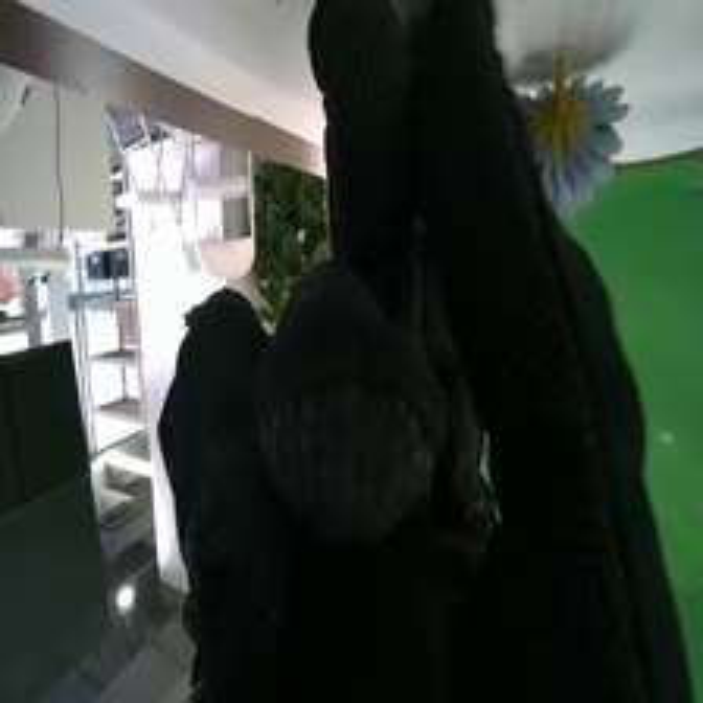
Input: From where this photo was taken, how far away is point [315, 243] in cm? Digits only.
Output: 281
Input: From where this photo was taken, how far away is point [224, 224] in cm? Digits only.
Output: 269
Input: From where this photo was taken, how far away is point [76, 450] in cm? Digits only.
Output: 69
